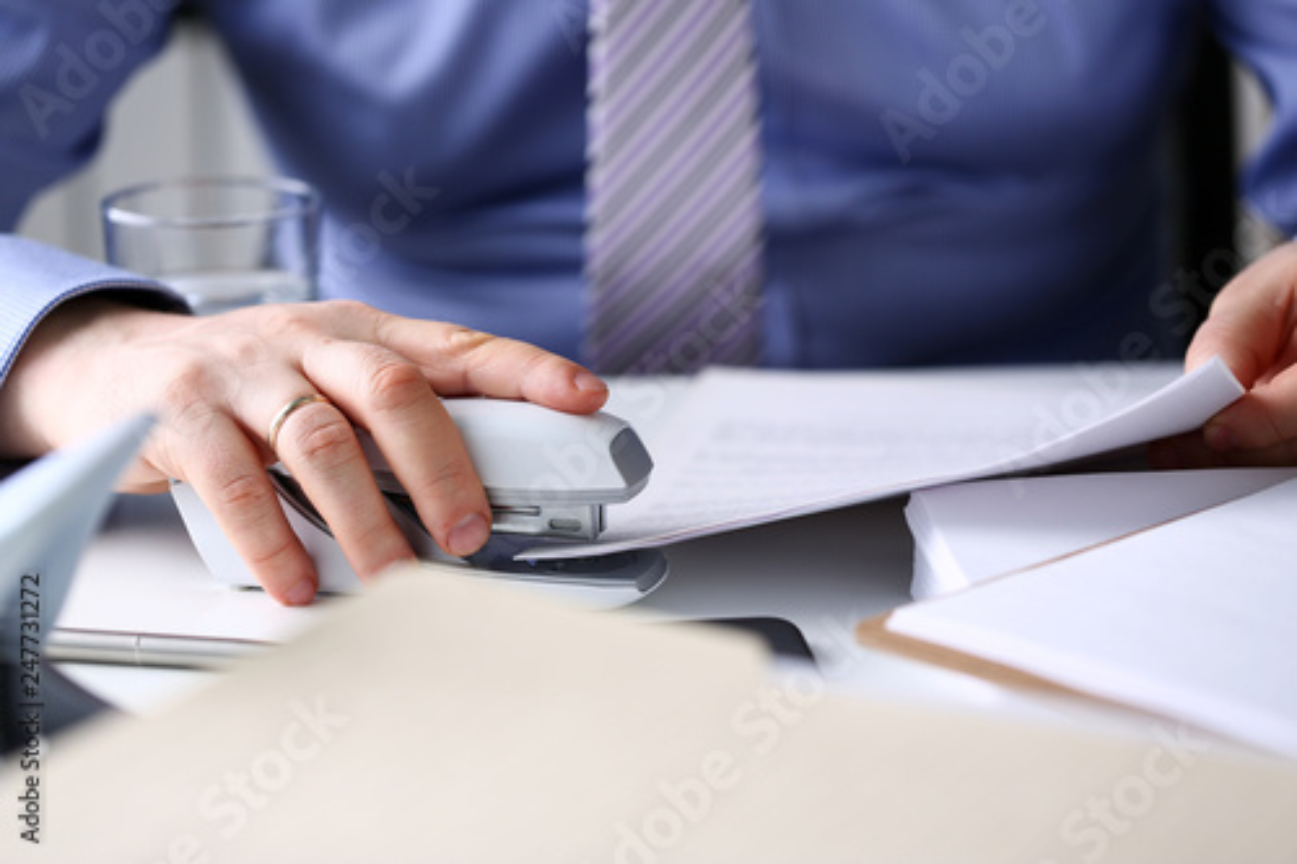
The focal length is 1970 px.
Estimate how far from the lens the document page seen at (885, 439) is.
58.6 cm

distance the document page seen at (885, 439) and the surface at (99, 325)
23.2 cm

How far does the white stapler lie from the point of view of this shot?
49.8 cm

